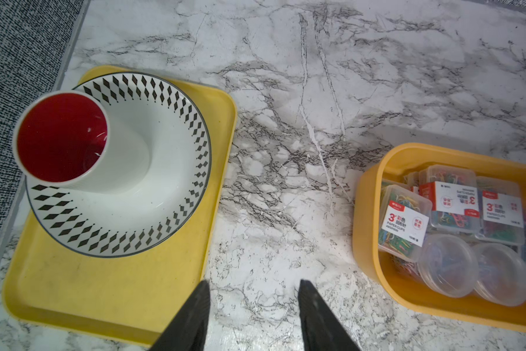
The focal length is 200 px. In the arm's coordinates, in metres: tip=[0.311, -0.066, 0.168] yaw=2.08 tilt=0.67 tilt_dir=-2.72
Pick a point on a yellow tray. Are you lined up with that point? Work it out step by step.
Yellow tray: at (112, 299)
Spot straight below the gripper: (243, 247)
Error right in the image ≈ -0.154 m
Error up in the image ≈ -0.053 m
Image right, in the arm's axes = (cos(yaw), sin(yaw)) = (cos(2.08), sin(2.08)) = (-0.487, 0.873)
Image up, in the arm's axes = (-sin(yaw), cos(yaw)) = (-0.873, -0.487)
Move = error right * image right + error up * image up = -0.154 * (-0.487, 0.873) + (-0.053) * (-0.873, -0.487) = (0.121, -0.109) m
Target = tip + move = (0.311, -0.066) + (0.121, -0.109) = (0.432, -0.175) m
Length of the move = sqrt(0.121^2 + (-0.109)^2) = 0.163 m
Lined up (within 0.02 m)? 0.163 >= 0.02, so no
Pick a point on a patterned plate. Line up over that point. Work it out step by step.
Patterned plate: at (104, 225)
Spot straight below the gripper: (243, 247)
Error right in the image ≈ -0.163 m
Error up in the image ≈ 0.027 m
Image right, in the arm's axes = (cos(yaw), sin(yaw)) = (cos(2.08), sin(2.08)) = (-0.487, 0.873)
Image up, in the arm's axes = (-sin(yaw), cos(yaw)) = (-0.873, -0.487)
Move = error right * image right + error up * image up = -0.163 * (-0.487, 0.873) + 0.027 * (-0.873, -0.487) = (0.056, -0.155) m
Target = tip + move = (0.311, -0.066) + (0.056, -0.155) = (0.367, -0.221) m
Length of the move = sqrt(0.056^2 + (-0.155)^2) = 0.165 m
Lined up already (within 0.02 m)? 0.165 >= 0.02, so no
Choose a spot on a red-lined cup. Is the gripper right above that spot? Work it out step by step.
Red-lined cup: at (77, 149)
Spot straight below the gripper: (243, 247)
Error right in the image ≈ -0.185 m
Error up in the image ≈ 0.104 m
Image right, in the arm's axes = (cos(yaw), sin(yaw)) = (cos(2.08), sin(2.08)) = (-0.487, 0.873)
Image up, in the arm's axes = (-sin(yaw), cos(yaw)) = (-0.873, -0.487)
Move = error right * image right + error up * image up = -0.185 * (-0.487, 0.873) + 0.104 * (-0.873, -0.487) = (-0.001, -0.212) m
Target = tip + move = (0.311, -0.066) + (-0.001, -0.212) = (0.310, -0.278) m
Length of the move = sqrt((-0.001)^2 + (-0.212)^2) = 0.212 m
Lined up (within 0.02 m)? 0.212 >= 0.02, so no
